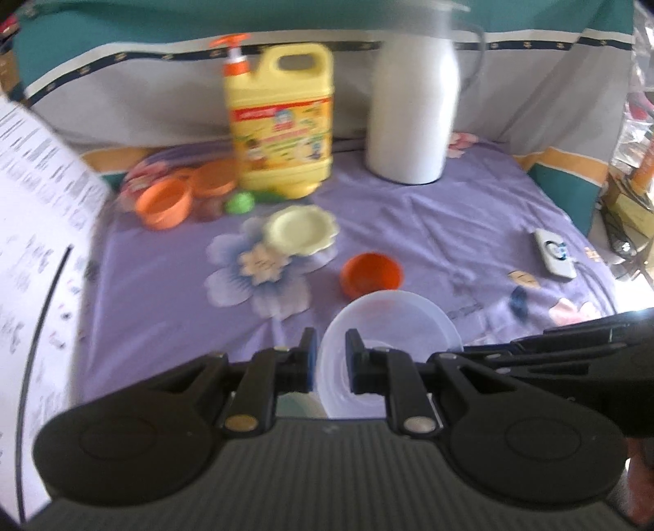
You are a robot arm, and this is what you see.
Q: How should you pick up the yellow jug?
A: Grip its handle and keep it upright.
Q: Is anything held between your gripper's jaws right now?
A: I don't appear to be gripping anything, though a clear round container sits just beyond my open jaws.
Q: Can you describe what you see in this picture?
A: A black gripper reaches over a purple floral cloth holding a yellow jug with an orange top, a tall white container, small orange cups, a pale scalloped dish and a clear round container.
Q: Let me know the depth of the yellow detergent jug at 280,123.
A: 39.7 cm
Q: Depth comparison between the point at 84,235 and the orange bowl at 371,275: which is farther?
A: The point at 84,235
